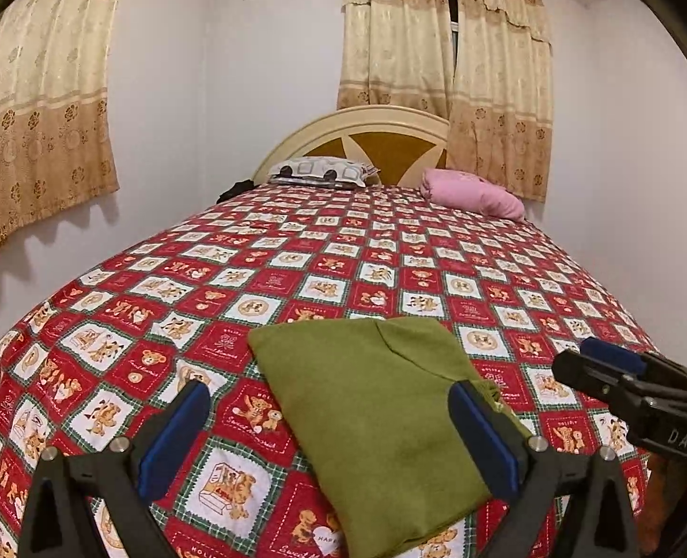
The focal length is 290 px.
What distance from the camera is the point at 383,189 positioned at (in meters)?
1.686

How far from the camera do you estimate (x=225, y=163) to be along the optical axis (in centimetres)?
198.7

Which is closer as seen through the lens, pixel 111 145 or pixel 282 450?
pixel 282 450

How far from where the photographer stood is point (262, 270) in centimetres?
57.4

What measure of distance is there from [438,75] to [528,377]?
194.7 centimetres

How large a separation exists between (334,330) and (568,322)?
0.522 meters

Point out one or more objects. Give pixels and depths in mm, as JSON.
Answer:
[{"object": "folded green sweater", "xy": [373, 403], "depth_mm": 241}, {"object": "pink pillow", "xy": [472, 193], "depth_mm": 1328}, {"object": "grey patterned pillow", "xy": [321, 170], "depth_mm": 1562}, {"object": "rounded cream headboard", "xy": [382, 134], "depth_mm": 1720}, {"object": "bed", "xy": [382, 261], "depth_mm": 651}]

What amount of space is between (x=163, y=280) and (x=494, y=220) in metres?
1.366

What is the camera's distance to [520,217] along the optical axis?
1298mm

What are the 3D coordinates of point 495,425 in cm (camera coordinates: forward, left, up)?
(7.6, -5.1, -4.6)

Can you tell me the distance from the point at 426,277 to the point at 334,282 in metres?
0.201

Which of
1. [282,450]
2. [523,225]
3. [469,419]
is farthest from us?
[523,225]

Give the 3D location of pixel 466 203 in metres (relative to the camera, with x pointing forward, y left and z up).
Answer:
(1.336, -0.620, 0.388)

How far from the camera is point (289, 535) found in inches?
6.26

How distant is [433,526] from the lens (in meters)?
0.149

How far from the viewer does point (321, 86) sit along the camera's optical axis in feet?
5.519

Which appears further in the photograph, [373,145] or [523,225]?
[373,145]

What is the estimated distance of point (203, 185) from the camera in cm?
208.7
